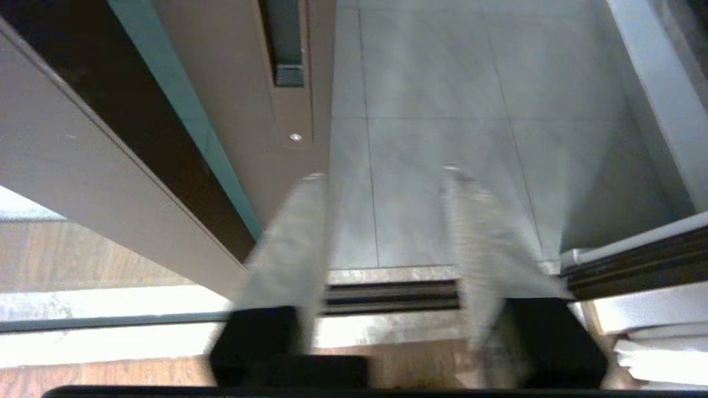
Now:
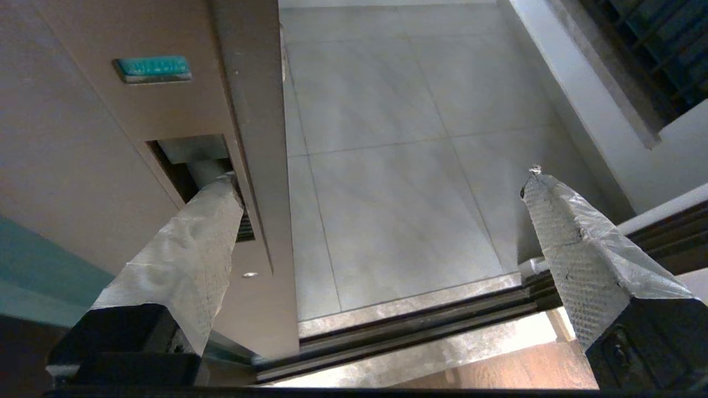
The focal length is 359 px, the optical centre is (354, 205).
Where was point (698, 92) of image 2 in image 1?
out of view
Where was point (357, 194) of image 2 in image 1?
[408, 162]
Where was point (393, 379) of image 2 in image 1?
[418, 336]
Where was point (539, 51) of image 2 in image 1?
[622, 41]
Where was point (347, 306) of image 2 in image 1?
[384, 263]
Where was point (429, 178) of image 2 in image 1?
[482, 156]
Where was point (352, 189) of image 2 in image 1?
[404, 156]
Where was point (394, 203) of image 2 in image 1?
[444, 175]
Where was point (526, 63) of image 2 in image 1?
[605, 53]
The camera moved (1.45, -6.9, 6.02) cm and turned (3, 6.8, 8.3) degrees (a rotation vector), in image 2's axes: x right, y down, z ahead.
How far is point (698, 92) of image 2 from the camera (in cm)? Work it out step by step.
In image 1: out of view, so can't triangulate
Depth ≈ 118.2 cm
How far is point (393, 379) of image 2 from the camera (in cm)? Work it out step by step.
In image 1: (418, 336)
Lens distortion: small
Corrected for the turn = (418, 336) rotated by (-3, -6.8, -8.3) degrees = (395, 348)
Parallax in y = 348 − 379 = -31 px
Pixels from centre = 348 − 205 = 143 px
Depth = (focal length × move down − pixels from centre × move ahead) / parallax = (359 × (-6.9) − 143 × 6.02) / (-31) = (-2477.1 − 860.86) / (-31) = -3337.96 / (-31) = 107.7 cm
